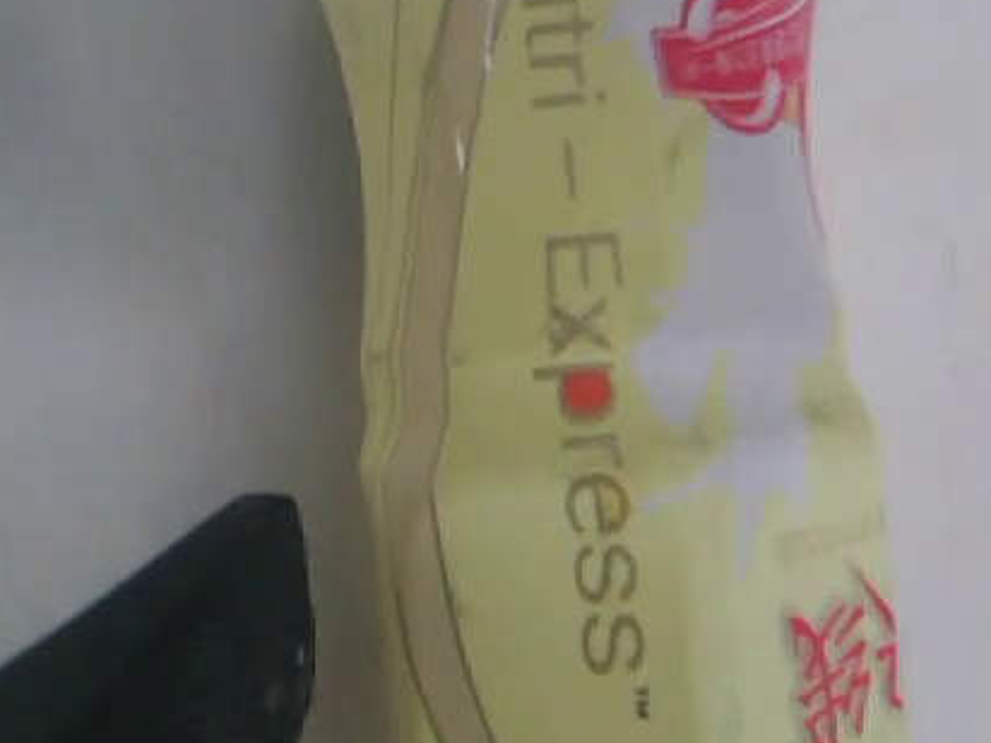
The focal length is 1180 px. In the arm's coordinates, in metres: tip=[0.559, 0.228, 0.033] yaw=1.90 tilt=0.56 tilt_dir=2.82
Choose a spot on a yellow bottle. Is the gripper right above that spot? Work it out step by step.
Yellow bottle: at (600, 318)
Spot straight below the gripper: (680, 576)
Gap right in the picture ≈ -0.008 m
Gap up in the picture ≈ 0.026 m
Picture right, in the arm's axes = (cos(yaw), sin(yaw)) = (cos(1.90), sin(1.90)) = (-0.323, 0.946)
Picture up, in the arm's axes = (-sin(yaw), cos(yaw)) = (-0.946, -0.323)
Move = gap right × picture right + gap up × picture up = -0.008 × (-0.323, 0.946) + 0.026 × (-0.946, -0.323) = (-0.022, -0.016) m
Goal = tip + move = (0.559, 0.228) + (-0.022, -0.016) = (0.537, 0.212) m
Distance to move = √((-0.022)² + (-0.016)²) = 0.027 m
Lined up (within 0.02 m)? 0.027 ≥ 0.02, so no
